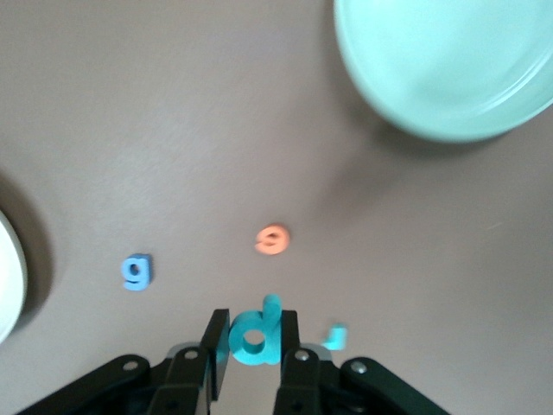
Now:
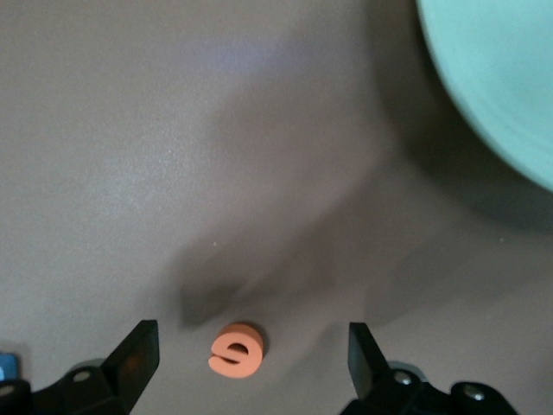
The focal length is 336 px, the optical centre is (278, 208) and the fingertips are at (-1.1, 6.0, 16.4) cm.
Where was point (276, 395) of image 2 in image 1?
[298, 264]
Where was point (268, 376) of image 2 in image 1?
[292, 252]
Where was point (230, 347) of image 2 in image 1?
[268, 236]
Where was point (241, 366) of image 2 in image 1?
[275, 246]
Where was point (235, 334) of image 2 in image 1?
[270, 229]
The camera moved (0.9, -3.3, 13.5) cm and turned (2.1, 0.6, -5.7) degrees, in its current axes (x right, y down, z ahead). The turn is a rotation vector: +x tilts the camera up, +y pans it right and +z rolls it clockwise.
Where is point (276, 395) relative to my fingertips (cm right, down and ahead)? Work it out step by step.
Same point in image 1: (298, 264)
Lens distortion: small
Corrected for the turn = (298, 264) rotated by (-2.1, -0.6, 5.7) degrees = (288, 278)
Shift in y = 278 - 395 = -117 px
Pixels from centre = 278 - 208 = 70 px
Depth = (focal length × move down - pixels from centre × move ahead) / shift = (336 × (-3.3) - 70 × 13.5) / (-117) = (-1108.8 - 945) / (-117) = -2053.8 / (-117) = 17.6 cm
Right of the camera = (x - centre x) × depth / focal length = (276 - 278) × 17.6 / 336 = -0.1 cm
Down from the camera = (y - centre y) × depth / focal length = (395 - 208) × 17.6 / 336 = 9.8 cm
Offset = (right, down, depth) - fingertips = (-0.1, 9.8, 17.6) - (-1.1, 6.0, 16.4) = (1.0, 3.8, 1.2) cm
Between the fingers? no
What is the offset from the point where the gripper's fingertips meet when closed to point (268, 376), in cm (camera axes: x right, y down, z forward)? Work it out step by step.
Same point in image 1: (292, 252)
Lens distortion: small
Corrected for the turn = (292, 252) rotated by (-2.1, -0.6, 5.7) degrees = (283, 266)
Shift in y = 266 - 376 = -110 px
Pixels from centre = 266 - 208 = 58 px
Depth = (focal length × move down - pixels from centre × move ahead) / shift = (336 × (-3.3) - 58 × 13.5) / (-110) = (-1108.8 - 783) / (-110) = -1891.8 / (-110) = 17.2 cm
Right of the camera = (x - centre x) × depth / focal length = (268 - 278) × 17.2 / 336 = -0.5 cm
Down from the camera = (y - centre y) × depth / focal length = (376 - 208) × 17.2 / 336 = 8.6 cm
Offset = (right, down, depth) - fingertips = (-0.5, 8.6, 17.2) - (-1.1, 6.0, 16.4) = (0.6, 2.6, 0.8) cm
Between the fingers? no
